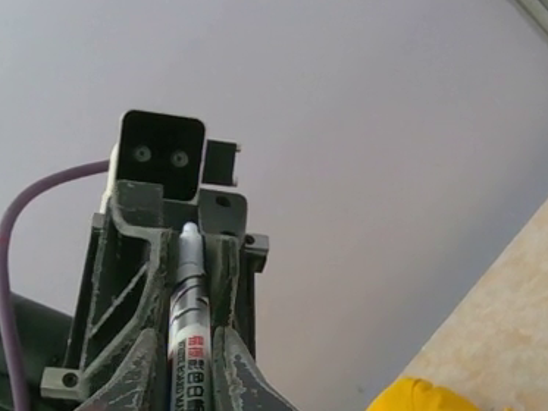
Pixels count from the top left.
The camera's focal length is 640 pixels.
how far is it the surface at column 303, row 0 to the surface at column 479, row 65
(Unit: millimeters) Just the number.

244

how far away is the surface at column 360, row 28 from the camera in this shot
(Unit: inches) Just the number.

31.9

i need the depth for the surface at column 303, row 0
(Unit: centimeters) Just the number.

79.0

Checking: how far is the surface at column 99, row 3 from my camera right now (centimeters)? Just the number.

72.8

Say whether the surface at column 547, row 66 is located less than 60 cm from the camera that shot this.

nope

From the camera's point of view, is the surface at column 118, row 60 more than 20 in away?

yep

